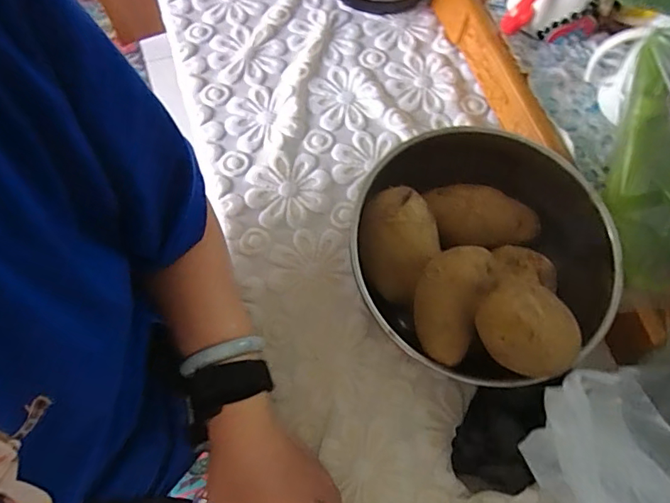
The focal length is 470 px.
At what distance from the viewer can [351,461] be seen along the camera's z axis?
0.421 meters

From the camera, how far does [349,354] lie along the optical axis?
458mm

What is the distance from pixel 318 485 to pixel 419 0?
0.575m

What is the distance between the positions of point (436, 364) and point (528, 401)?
91 millimetres

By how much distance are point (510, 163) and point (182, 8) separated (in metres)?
0.449

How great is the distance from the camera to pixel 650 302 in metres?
0.411

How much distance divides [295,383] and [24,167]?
295mm

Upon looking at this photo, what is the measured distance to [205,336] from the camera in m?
0.389

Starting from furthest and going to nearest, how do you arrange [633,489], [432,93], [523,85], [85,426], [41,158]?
[432,93] > [523,85] > [85,426] > [633,489] > [41,158]

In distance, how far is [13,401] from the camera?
0.842 ft

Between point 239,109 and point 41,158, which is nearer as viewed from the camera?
point 41,158

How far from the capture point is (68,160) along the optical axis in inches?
9.79

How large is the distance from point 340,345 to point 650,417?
0.825 ft

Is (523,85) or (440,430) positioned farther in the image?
(523,85)

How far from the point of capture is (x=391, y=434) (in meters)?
0.431

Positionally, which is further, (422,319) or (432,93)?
(432,93)

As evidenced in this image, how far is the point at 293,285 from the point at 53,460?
246mm

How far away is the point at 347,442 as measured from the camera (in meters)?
0.425

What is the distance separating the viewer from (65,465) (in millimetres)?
309

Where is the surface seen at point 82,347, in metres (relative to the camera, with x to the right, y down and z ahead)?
(-0.152, 0.058, 0.285)

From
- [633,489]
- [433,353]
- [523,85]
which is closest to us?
[633,489]

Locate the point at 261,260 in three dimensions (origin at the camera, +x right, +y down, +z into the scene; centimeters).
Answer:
(-7.6, 0.9, 49.0)

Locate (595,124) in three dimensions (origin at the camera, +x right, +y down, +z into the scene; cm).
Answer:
(27.7, -13.5, 50.3)
